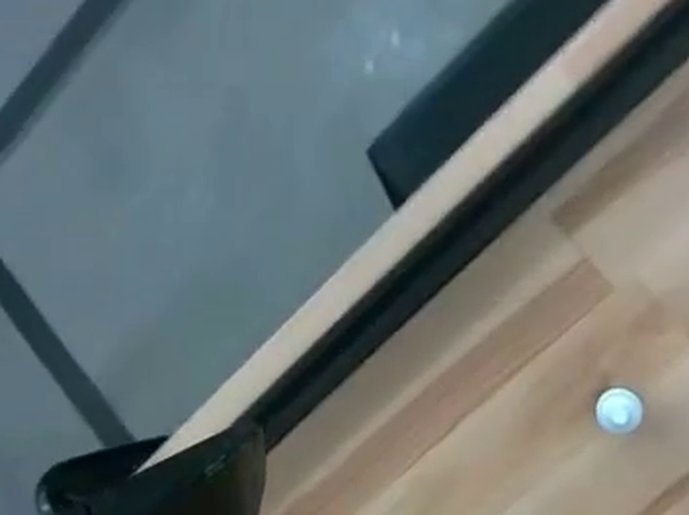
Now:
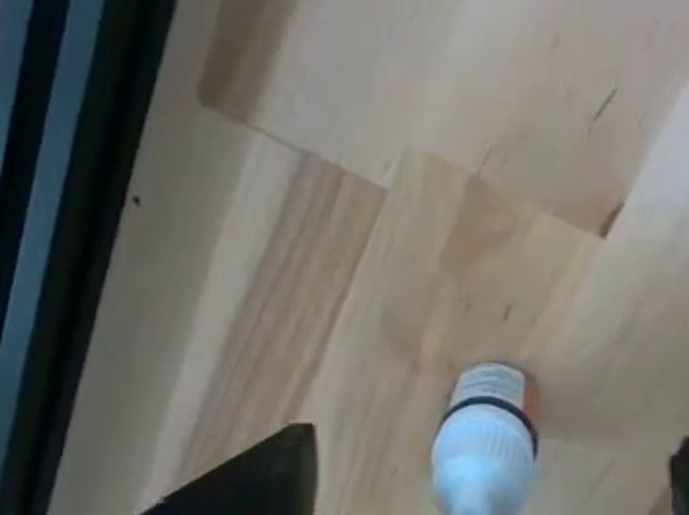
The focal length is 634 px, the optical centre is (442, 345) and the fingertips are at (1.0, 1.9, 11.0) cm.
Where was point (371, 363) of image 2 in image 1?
[568, 361]
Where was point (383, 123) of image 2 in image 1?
[626, 261]
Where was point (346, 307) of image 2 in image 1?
[570, 331]
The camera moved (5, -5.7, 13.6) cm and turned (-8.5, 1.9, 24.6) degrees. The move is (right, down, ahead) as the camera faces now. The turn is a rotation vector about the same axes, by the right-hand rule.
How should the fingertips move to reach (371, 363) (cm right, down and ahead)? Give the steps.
Match in image 1: (568, 361)
Lens distortion: small
Without the rotation = (568, 361) rotated by (8.5, -1.9, -24.6) degrees = (524, 219)
Disparity in x = 524 - 371 = 153 px
Pixels from centre = 524 - 442 = 82 px
Depth = (focal length × move right - pixels from centre × move ahead) / disparity = (634 × 5 - 82 × 13.6) / 153 = (3170 - 1115.2) / 153 = 2054.8 / 153 = 13.4 cm
Right of the camera = (x - centre x) × depth / focal length = (371 - 442) × 13.4 / 634 = -1.5 cm
Down from the camera = (y - centre y) × depth / focal length = (363 - 345) × 13.4 / 634 = 0.4 cm
From the fingertips = (right, down, depth) - fingertips = (-1.5, 0.4, 13.4) - (1.0, 1.9, 11.0) = (-2.5, -1.5, 2.4) cm
Is that point where the fingertips would close? no
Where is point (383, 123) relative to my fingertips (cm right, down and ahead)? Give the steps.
Match in image 1: (626, 261)
Lens distortion: small
Without the rotation = (626, 261) rotated by (8.5, -1.9, -24.6) degrees = (537, 99)
Disparity in x = 537 - 383 = 154 px
Pixels from centre = 537 - 442 = 95 px
Depth = (focal length × move right - pixels from centre × move ahead) / disparity = (634 × 5 - 95 × 13.6) / 154 = (3170 - 1292) / 154 = 1878 / 154 = 12.2 cm
Right of the camera = (x - centre x) × depth / focal length = (383 - 442) × 12.2 / 634 = -1.1 cm
Down from the camera = (y - centre y) × depth / focal length = (123 - 345) × 12.2 / 634 = -4.3 cm
From the fingertips = (right, down, depth) - fingertips = (-1.1, -4.3, 12.2) - (1.0, 1.9, 11.0) = (-2.1, -6.2, 1.2) cm
Is that point where the fingertips would close? no
